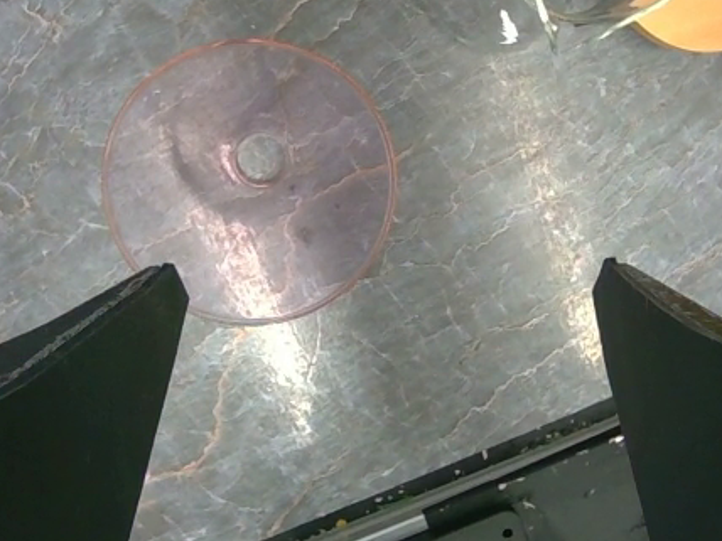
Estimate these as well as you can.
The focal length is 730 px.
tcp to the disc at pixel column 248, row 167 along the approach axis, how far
Approx. 17.1 cm.
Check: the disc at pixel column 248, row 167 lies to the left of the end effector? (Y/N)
Y
